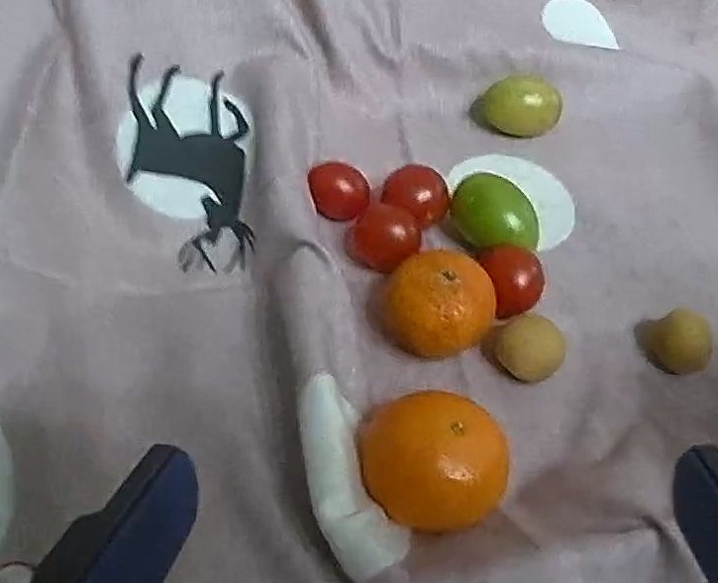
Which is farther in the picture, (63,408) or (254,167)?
(254,167)

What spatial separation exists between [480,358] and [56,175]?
201 millimetres

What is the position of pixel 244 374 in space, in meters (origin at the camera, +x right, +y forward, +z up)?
(-0.043, 0.222, -0.031)

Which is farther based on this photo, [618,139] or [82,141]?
[618,139]

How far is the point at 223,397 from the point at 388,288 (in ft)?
0.239

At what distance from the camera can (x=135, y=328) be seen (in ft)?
0.754

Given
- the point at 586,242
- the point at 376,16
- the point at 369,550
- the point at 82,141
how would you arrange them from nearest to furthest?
1. the point at 369,550
2. the point at 82,141
3. the point at 586,242
4. the point at 376,16

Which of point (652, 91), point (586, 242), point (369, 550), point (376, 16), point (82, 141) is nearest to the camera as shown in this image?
point (369, 550)

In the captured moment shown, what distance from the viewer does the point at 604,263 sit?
0.899 ft

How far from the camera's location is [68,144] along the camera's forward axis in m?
0.254

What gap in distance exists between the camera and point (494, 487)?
173 millimetres

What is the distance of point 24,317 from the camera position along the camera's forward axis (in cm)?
20.8

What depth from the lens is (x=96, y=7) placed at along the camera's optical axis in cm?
25.1

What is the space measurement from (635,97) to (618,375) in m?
0.211

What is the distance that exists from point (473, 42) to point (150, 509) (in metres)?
0.320

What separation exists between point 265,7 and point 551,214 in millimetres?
182

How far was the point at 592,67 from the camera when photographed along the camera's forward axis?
1.139ft

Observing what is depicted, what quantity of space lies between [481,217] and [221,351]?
12.3 centimetres

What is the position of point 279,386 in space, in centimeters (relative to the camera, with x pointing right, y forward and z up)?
(-2.9, 21.5, -3.4)

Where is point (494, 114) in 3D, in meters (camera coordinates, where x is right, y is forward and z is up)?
(0.074, 0.323, 0.099)

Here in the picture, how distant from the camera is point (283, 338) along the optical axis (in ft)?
0.688

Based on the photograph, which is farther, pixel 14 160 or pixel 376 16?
pixel 376 16

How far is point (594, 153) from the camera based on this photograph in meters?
0.328
